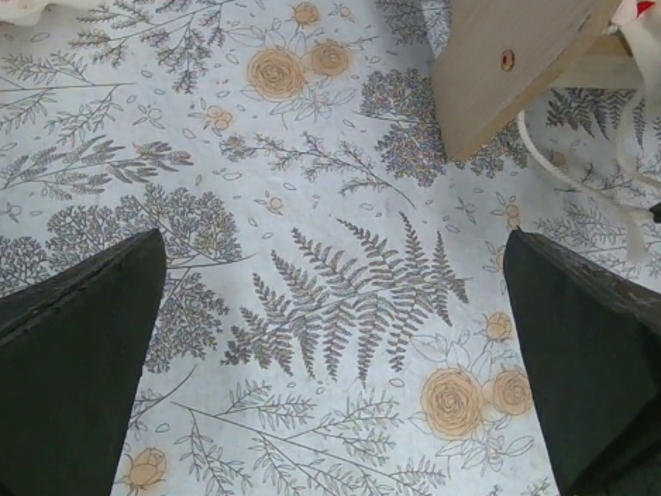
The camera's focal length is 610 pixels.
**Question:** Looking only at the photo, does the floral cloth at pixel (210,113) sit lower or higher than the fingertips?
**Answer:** higher

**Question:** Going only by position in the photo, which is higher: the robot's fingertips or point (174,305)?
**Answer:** the robot's fingertips

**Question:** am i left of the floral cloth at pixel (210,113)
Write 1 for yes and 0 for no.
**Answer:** 0

